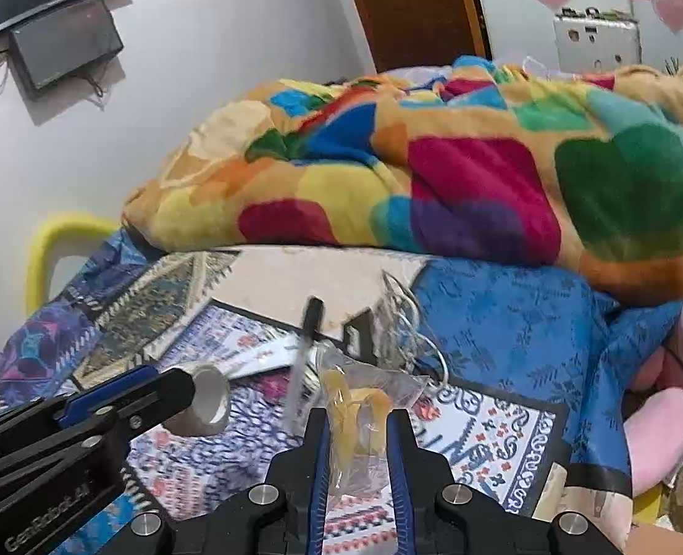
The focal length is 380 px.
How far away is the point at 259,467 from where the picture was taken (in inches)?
8.21

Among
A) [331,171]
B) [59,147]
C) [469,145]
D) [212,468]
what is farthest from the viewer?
[59,147]

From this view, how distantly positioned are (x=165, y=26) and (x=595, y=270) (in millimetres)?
1770

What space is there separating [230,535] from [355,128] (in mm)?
486

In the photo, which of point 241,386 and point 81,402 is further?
point 241,386

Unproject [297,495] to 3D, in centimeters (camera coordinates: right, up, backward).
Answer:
(-1.0, -4.7, -7.3)

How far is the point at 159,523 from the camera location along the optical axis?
0.06 metres

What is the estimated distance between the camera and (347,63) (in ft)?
8.06

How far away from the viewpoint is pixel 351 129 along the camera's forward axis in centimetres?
48.2

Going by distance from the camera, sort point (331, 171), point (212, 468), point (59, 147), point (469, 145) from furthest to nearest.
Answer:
point (59, 147) → point (331, 171) → point (469, 145) → point (212, 468)

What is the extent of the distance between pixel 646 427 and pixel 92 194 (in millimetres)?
1529

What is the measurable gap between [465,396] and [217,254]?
0.35 m

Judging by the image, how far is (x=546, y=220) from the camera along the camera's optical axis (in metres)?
0.29

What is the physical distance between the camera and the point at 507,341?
22.5 cm

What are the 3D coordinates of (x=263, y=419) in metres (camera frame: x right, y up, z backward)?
(-0.052, -0.093, -0.237)

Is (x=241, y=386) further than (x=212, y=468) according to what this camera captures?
Yes

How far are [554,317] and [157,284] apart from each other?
458 mm

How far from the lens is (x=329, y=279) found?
13.06 inches

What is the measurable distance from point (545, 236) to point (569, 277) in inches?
2.07

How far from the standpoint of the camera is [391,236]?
388mm

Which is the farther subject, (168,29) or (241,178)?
(168,29)

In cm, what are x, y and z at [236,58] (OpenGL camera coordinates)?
(-51.9, 110.7, -163.2)

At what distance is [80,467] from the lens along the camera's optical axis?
76 mm
